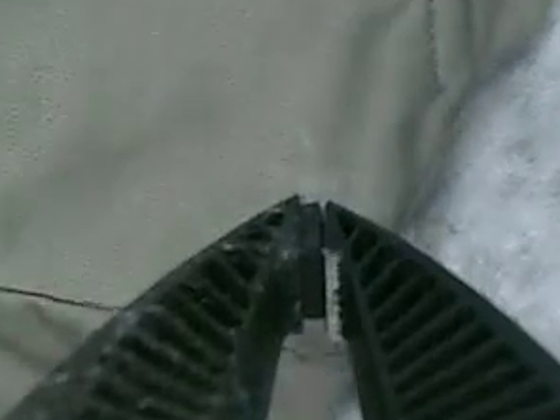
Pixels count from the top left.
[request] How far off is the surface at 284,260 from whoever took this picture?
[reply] 12.2 cm.
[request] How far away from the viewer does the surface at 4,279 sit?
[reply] 18.8 cm.
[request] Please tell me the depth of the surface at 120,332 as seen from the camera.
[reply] 10.5 cm.
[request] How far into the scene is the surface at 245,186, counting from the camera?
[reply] 17.9 cm.
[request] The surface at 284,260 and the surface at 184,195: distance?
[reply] 6.3 cm.
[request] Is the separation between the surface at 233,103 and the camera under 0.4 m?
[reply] Yes.
